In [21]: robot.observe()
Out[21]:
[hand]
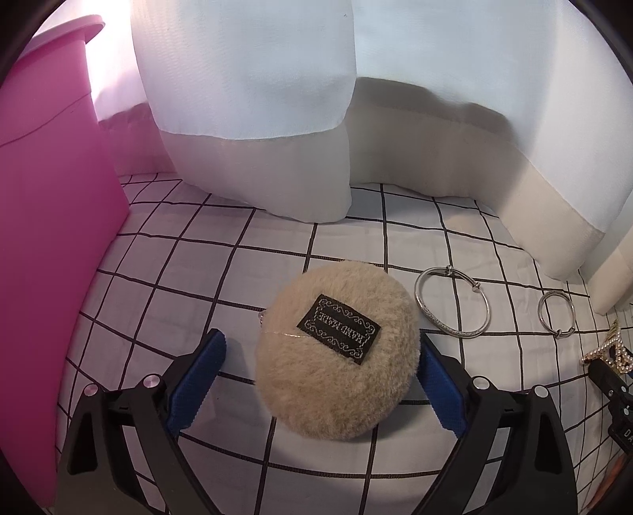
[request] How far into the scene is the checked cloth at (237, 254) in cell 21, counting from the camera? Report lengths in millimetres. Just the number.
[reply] 149
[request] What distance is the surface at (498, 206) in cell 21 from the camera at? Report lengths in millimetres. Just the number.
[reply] 171
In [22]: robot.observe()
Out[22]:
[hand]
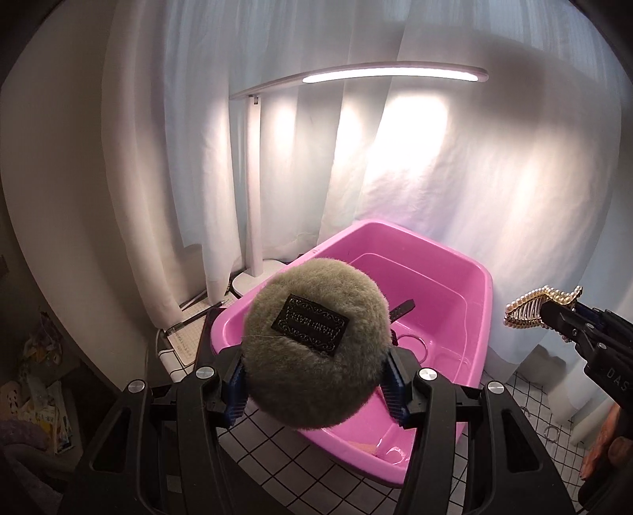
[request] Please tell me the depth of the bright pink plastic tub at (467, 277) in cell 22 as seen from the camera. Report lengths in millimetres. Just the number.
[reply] 355
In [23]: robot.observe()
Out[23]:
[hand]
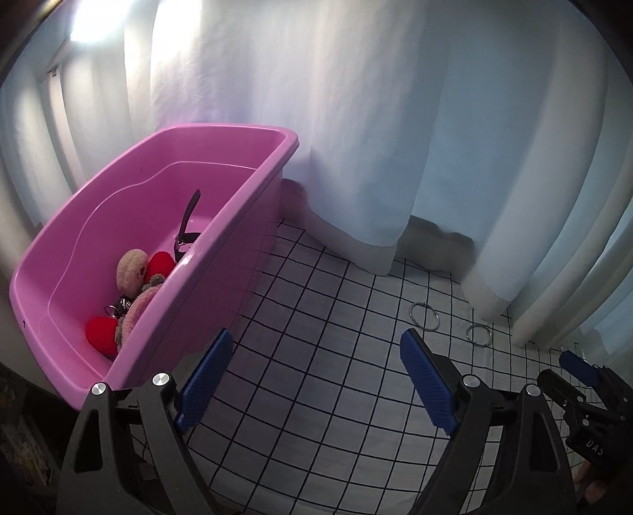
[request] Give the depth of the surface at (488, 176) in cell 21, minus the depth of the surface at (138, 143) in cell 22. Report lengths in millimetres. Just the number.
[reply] -92
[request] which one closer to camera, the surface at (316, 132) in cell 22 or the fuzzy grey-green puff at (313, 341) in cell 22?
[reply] fuzzy grey-green puff at (313, 341) in cell 22
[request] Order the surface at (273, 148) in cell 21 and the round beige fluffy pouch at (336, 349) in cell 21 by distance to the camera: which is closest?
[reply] round beige fluffy pouch at (336, 349) in cell 21
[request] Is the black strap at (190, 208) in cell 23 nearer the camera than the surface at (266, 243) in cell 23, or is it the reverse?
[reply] black strap at (190, 208) in cell 23
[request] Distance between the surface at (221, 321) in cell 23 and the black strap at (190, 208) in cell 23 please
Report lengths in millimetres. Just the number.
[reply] 151
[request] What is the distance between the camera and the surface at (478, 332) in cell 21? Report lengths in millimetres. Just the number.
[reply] 115
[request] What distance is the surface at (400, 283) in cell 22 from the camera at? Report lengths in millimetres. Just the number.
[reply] 446
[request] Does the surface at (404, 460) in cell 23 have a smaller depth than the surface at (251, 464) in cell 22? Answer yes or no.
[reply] yes
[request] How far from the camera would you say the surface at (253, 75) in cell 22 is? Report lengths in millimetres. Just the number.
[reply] 317
